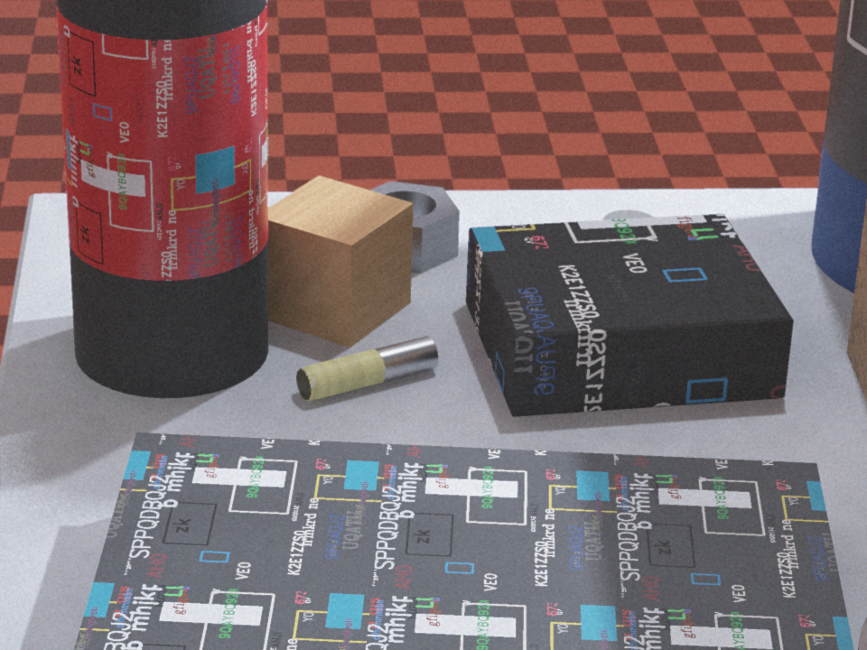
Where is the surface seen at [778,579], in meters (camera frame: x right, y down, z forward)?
(0.087, 0.064, 0.585)

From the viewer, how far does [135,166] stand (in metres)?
0.66

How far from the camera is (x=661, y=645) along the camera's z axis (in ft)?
1.83

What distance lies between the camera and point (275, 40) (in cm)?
255.9

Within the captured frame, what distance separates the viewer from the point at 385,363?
705mm

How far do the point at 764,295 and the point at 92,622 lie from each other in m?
0.25

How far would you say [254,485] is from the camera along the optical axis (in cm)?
61.6

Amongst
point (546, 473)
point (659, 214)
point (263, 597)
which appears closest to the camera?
point (263, 597)

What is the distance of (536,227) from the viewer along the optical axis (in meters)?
0.74

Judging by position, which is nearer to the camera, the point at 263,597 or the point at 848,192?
the point at 263,597

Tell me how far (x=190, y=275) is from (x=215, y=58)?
0.07m

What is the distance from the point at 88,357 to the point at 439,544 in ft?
0.53

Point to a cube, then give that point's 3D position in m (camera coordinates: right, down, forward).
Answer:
[338, 260], at (-0.029, -0.020, 0.718)

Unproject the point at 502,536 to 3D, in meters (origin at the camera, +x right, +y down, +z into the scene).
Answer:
(0.018, 0.054, 0.598)

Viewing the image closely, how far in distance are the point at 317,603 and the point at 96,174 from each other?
0.541ft

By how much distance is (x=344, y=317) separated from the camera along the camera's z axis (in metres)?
0.73

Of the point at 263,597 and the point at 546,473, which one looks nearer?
the point at 263,597

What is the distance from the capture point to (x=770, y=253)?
79.7cm
